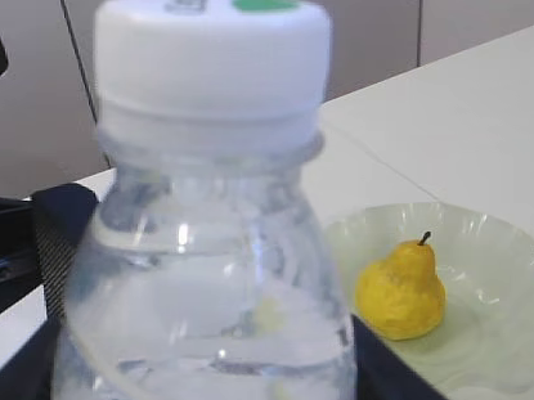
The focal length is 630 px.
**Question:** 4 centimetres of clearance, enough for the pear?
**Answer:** no

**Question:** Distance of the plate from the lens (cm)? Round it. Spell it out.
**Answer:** sixty centimetres

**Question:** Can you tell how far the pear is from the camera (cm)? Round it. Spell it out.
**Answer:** fifty-five centimetres

